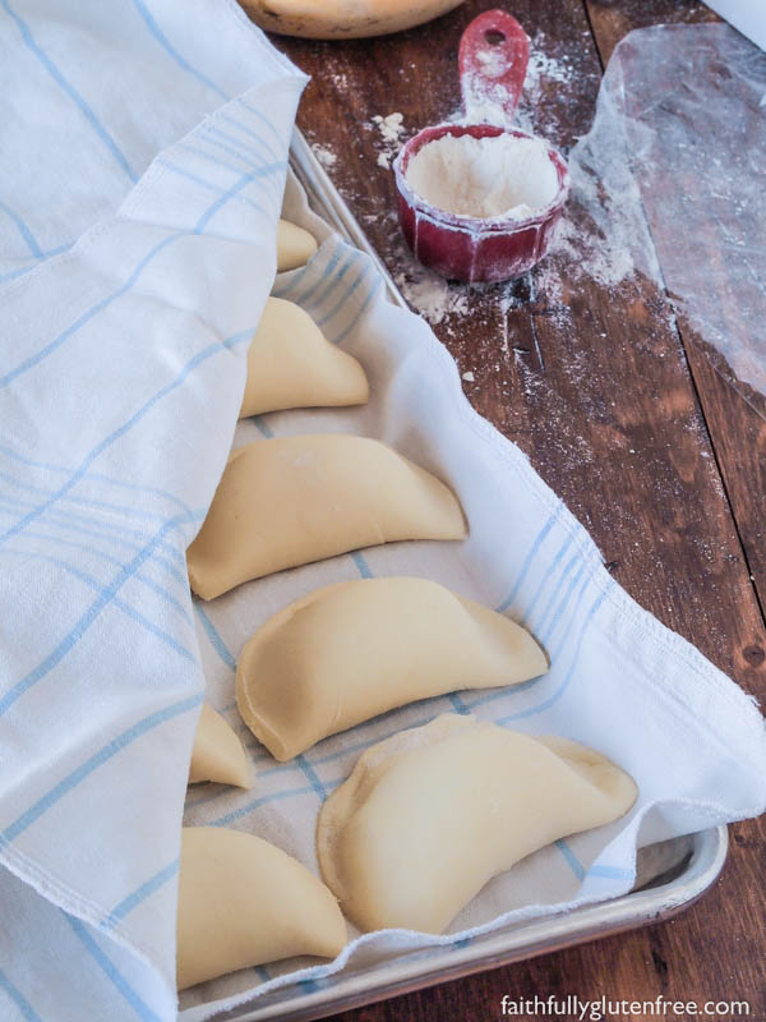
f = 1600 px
Set the gripper width for the red measuring cup: how wide is it?

0.074 meters

Give me the width of the measuring cup handle, please.

0.031 meters

what depth is the measuring cup handle at

0.740 meters

Tell me which of the perogy dough at (455, 816) and the red measuring cup is more distant from the lens.

the red measuring cup

